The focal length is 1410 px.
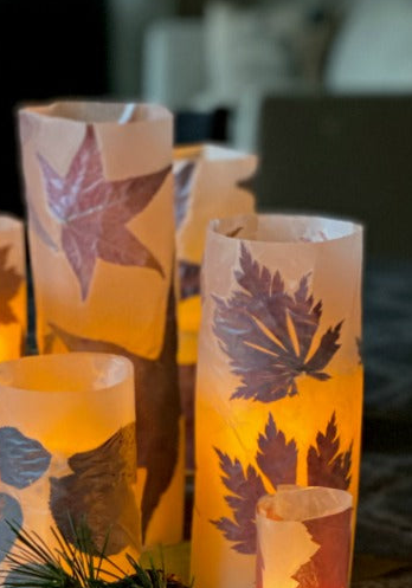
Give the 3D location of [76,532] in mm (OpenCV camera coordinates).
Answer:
(-67, 124, 726)

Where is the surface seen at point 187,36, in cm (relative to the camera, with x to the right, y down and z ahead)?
(-6, -88, 485)

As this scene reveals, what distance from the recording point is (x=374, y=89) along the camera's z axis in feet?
11.9

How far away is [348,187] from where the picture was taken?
349 cm

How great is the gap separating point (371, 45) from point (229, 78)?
1.76 feet

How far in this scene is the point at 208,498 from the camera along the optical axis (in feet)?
2.69

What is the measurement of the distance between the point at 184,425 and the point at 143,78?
4441 millimetres

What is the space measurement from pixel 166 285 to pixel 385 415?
38 centimetres

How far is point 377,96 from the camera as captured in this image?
11.2 feet

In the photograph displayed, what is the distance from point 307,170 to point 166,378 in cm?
259

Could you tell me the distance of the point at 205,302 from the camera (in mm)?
819

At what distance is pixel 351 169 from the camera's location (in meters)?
3.49

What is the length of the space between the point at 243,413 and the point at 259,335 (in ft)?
0.15

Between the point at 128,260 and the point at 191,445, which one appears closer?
the point at 128,260

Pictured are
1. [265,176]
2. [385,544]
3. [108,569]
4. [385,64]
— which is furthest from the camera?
[385,64]

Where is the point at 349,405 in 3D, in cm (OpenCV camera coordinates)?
(8, 6, 82)

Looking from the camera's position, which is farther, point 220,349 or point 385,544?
point 385,544

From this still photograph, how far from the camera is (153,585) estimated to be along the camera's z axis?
0.65 meters

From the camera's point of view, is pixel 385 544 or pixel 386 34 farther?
pixel 386 34

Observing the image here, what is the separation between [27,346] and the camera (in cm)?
105

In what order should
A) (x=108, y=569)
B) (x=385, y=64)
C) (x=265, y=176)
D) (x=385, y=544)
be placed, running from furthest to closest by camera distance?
1. (x=385, y=64)
2. (x=265, y=176)
3. (x=385, y=544)
4. (x=108, y=569)

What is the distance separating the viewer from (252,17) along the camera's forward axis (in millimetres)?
4603

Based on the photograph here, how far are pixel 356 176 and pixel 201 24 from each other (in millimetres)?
1802
